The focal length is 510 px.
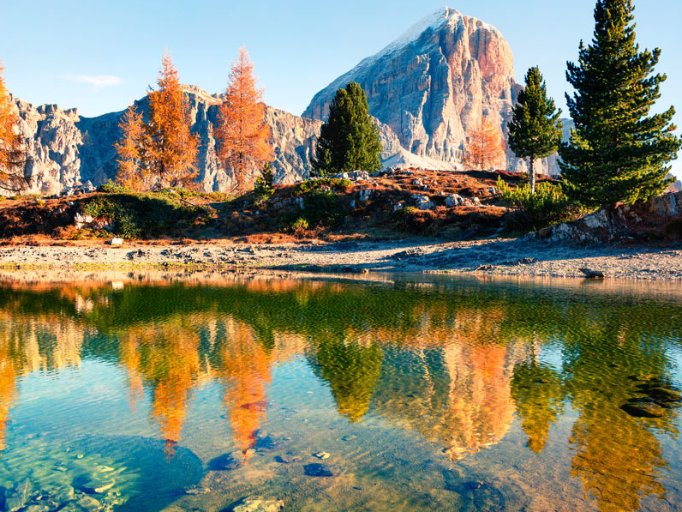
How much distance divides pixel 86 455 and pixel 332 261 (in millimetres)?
27046

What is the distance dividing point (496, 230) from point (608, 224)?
723cm

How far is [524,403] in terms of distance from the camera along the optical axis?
301 inches

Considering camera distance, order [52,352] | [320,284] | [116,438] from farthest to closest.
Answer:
[320,284] > [52,352] > [116,438]

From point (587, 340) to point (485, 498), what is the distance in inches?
311

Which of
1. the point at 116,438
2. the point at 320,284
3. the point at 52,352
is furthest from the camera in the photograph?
the point at 320,284

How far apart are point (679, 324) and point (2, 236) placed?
4537cm

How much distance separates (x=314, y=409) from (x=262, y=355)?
3.34 m

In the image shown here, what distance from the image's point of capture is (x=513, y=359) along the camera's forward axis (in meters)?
10.1

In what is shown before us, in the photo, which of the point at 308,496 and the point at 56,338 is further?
the point at 56,338

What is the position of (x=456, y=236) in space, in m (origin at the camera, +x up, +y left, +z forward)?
(1.41, -8.02, 37.31)

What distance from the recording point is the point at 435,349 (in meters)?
10.9

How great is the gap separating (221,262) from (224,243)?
19.3 feet

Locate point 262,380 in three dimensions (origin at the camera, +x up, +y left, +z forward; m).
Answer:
(-2.12, 1.36, 8.72)

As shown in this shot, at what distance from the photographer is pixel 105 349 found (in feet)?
35.0

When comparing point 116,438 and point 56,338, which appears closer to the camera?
point 116,438

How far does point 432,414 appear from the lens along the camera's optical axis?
7.14 metres

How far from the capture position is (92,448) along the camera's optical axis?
584 centimetres

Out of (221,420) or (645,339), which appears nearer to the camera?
(221,420)

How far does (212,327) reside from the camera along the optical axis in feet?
42.9

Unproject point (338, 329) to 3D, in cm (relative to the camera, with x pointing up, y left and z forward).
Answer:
(-185, 9, 1302)

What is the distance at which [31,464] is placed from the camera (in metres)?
5.36

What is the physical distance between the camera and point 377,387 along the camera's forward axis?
8.41 m
